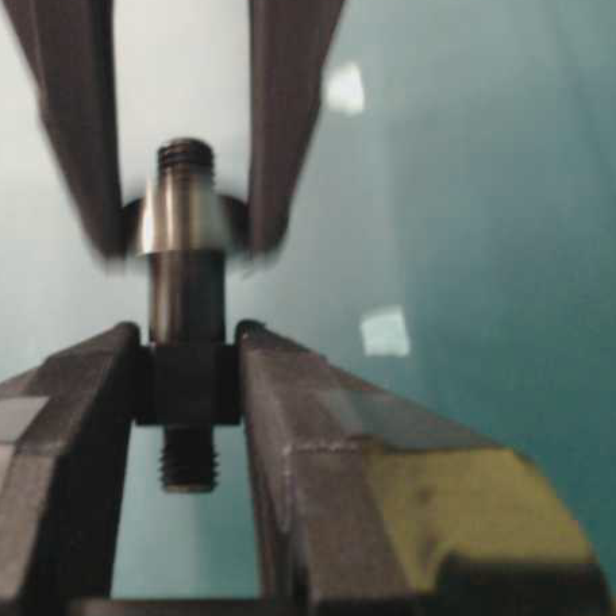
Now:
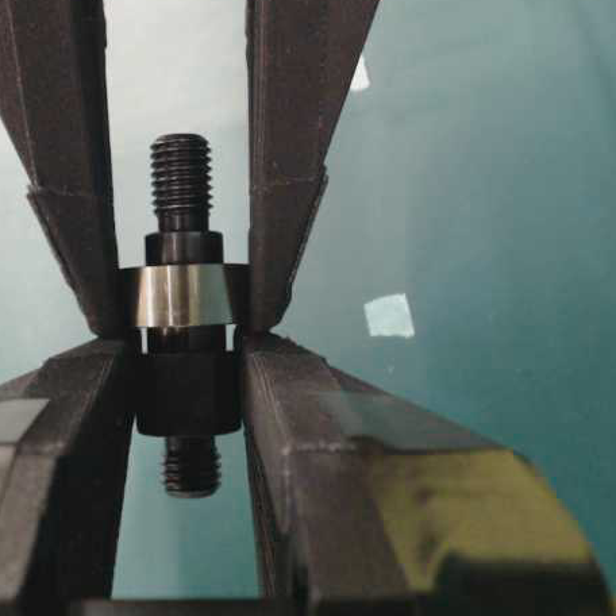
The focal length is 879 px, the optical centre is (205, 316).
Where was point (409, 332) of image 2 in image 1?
[404, 351]
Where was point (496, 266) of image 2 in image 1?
[489, 285]
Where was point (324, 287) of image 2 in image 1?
[322, 304]
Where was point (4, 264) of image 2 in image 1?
[9, 281]
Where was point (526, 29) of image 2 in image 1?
[518, 53]
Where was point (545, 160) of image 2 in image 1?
[537, 181]
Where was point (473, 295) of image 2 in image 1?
[467, 313]
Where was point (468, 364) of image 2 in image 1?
[461, 380]
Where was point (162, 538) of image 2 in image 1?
[162, 551]
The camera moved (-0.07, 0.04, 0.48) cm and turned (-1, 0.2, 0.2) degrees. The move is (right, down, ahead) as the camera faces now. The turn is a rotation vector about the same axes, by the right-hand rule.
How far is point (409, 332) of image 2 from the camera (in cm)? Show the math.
Match in image 1: (404, 351)
Lens distortion: small
Corrected for the turn = (404, 351) rotated by (1, -0.2, -0.2) degrees = (401, 335)
Shift in x = 401 - 409 = -8 px, too small to triangulate
Estimated depth: about 20.3 cm
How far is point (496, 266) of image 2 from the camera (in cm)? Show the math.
Match in image 1: (489, 285)
Lens distortion: small
Corrected for the turn = (489, 285) rotated by (1, -0.2, -0.2) degrees = (486, 269)
Shift in x = 486 - 496 = -10 px
Pixels from centre = 486 - 205 = 281 px
Depth = (focal length * move right - pixels from centre * move ahead) / shift = (879 * (-0.07) - 281 * 0.48) / (-10) = (-61.53 - 134.88) / (-10) = -196.41 / (-10) = 19.6 cm
